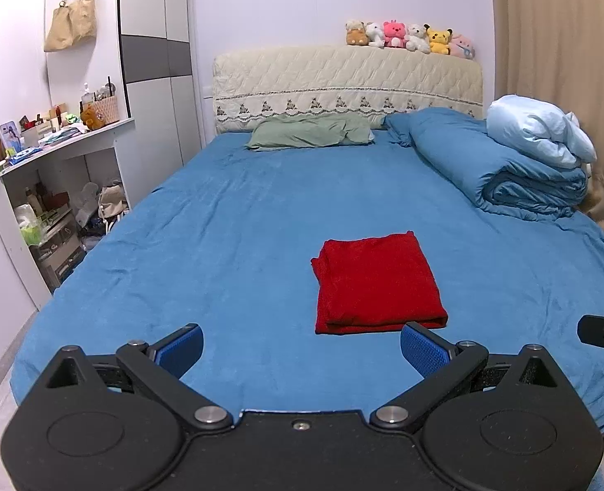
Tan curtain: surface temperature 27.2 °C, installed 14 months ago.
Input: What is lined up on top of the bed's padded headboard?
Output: A row of plush toys
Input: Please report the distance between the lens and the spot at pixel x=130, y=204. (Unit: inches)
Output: 45.3 in
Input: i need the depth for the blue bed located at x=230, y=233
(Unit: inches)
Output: 30.6 in
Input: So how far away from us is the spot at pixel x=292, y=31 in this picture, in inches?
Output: 62.0 in
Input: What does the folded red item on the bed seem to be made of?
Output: It seems to be made of soft fabric.
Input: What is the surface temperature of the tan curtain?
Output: 27.2 °C
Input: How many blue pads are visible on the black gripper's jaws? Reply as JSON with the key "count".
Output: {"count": 2}
